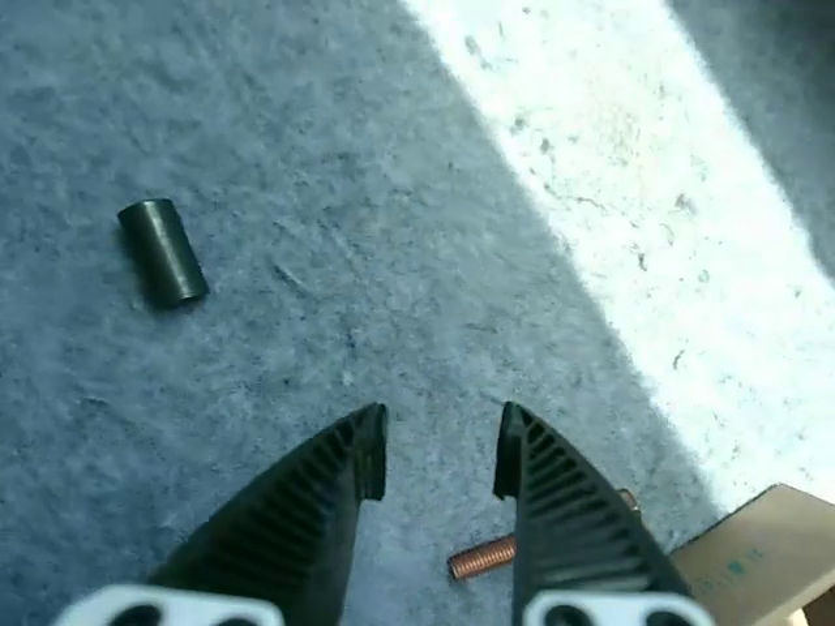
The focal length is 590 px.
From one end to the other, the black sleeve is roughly 4 centimetres.
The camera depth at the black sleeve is 19 centimetres.
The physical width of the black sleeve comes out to 2 centimetres.
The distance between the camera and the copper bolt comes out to 22 centimetres.
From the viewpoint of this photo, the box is 22 centimetres away.
